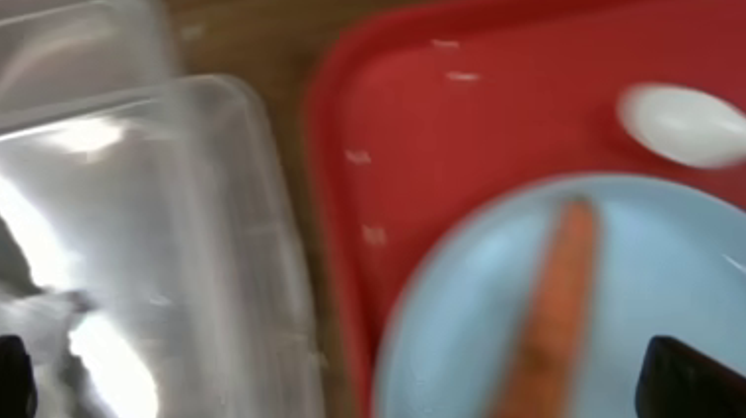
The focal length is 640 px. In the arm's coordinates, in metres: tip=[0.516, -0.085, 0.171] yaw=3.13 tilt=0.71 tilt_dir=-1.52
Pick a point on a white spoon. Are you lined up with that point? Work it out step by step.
White spoon: pixel (687, 125)
Spot straight below the gripper: (358, 331)
Error right in the picture ≈ 0.138 m
Error up in the picture ≈ 0.085 m
Picture right, in the arm's axes = (cos(yaw), sin(yaw)) = (cos(3.13), sin(3.13)) = (-1.000, 0.012)
Picture up, in the arm's axes = (-sin(yaw), cos(yaw)) = (-0.012, -1.000)
Move = error right × picture right + error up × picture up = 0.138 × (-1.000, 0.012) + 0.085 × (-0.012, -1.000) = (-0.139, -0.083) m
Goal = tip + move = (0.516, -0.085) + (-0.139, -0.083) = (0.377, -0.168) m
Distance to move = √((-0.139)² + (-0.083)²) = 0.162 m
Lined up (within 0.02 m)? 0.162 ≥ 0.02, so no
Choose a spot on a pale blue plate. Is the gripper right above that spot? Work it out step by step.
Pale blue plate: pixel (705, 280)
Spot straight below the gripper: (358, 331)
Error right in the picture ≈ 0.141 m
Error up in the picture ≈ 0.022 m
Picture right, in the arm's axes = (cos(yaw), sin(yaw)) = (cos(3.13), sin(3.13)) = (-1.000, 0.012)
Picture up, in the arm's axes = (-sin(yaw), cos(yaw)) = (-0.012, -1.000)
Move = error right × picture right + error up × picture up = 0.141 × (-1.000, 0.012) + 0.022 × (-0.012, -1.000) = (-0.141, -0.020) m
Goal = tip + move = (0.516, -0.085) + (-0.141, -0.020) = (0.375, -0.105) m
Distance to move = √((-0.141)² + (-0.020)²) = 0.142 m
Lined up (within 0.02 m)? 0.142 ≥ 0.02, so no
